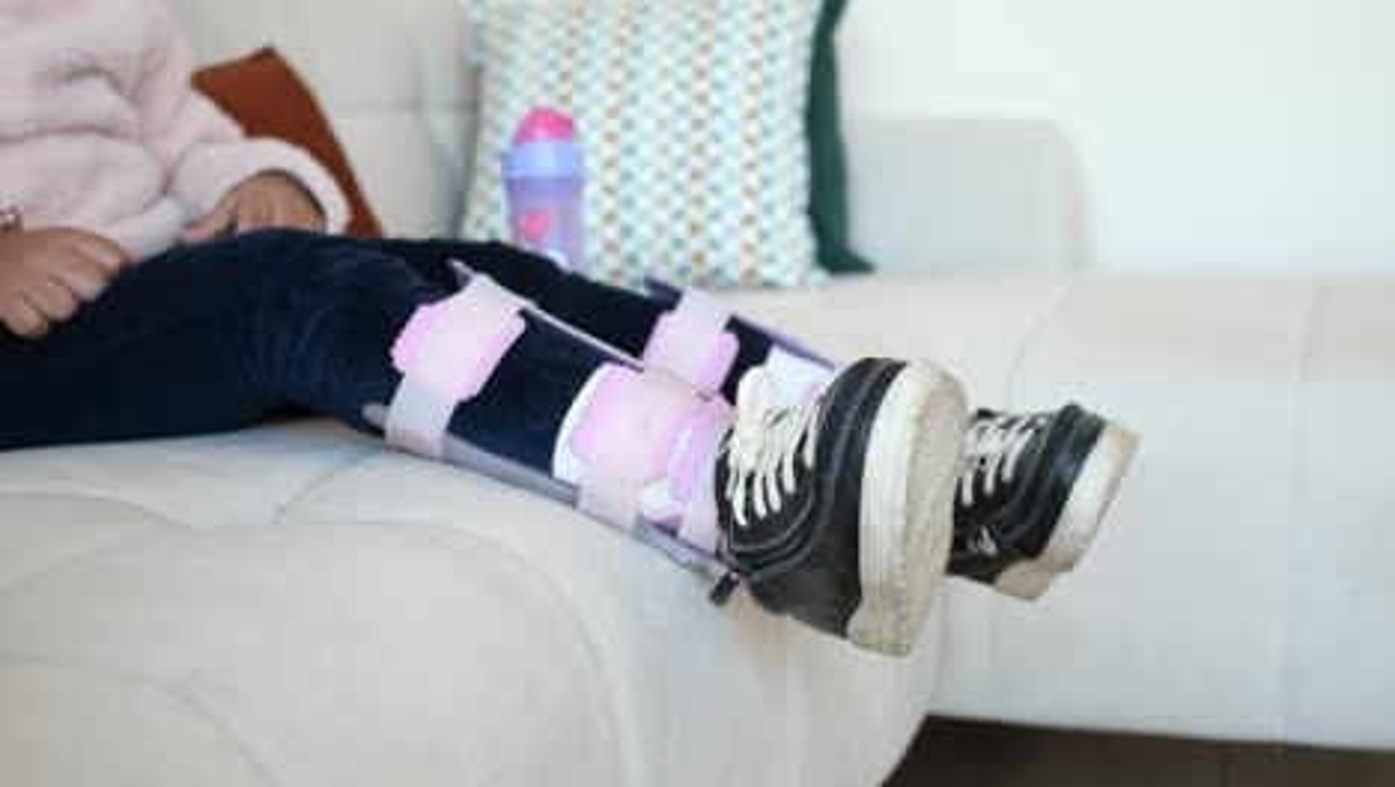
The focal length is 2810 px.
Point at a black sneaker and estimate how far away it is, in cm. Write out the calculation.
Pixel: (845, 499)
Edges: (812, 624), (883, 362)
Apparent size = √((883 - 812)² + (624 - 362)²) = 271 px
Actual size ≈ 15.0 cm
Depth = focal length · actual size / apparent size = 2810 · 15.0 / 271 = 155.5 cm
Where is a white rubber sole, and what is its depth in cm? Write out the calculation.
Pixel: (907, 508)
Edges: (886, 651), (931, 365)
Apparent size = √((931 - 886)² + (651 - 365)²) = 290 px
Actual size ≈ 15.9 cm
Depth = focal length · actual size / apparent size = 2810 · 15.9 / 290 = 154.1 cm
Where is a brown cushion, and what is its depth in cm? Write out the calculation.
Pixel: (284, 120)
Edges: (228, 64), (380, 236)
Apparent size = √((380 - 228)² + (236 - 64)²) = 230 px
Actual size ≈ 18.9 cm
Depth = focal length · actual size / apparent size = 2810 · 18.9 / 230 = 230.9 cm
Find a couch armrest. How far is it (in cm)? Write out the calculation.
Pixel: (964, 195)
Edges: (851, 177), (1080, 213)
Apparent size = √((1080 - 851)² + (213 - 177)²) = 232 px
Actual size ≈ 21.8 cm
Depth = focal length · actual size / apparent size = 2810 · 21.8 / 232 = 264.0 cm
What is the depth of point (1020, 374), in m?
2.107
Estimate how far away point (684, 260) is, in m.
2.489
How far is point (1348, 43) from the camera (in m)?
2.670
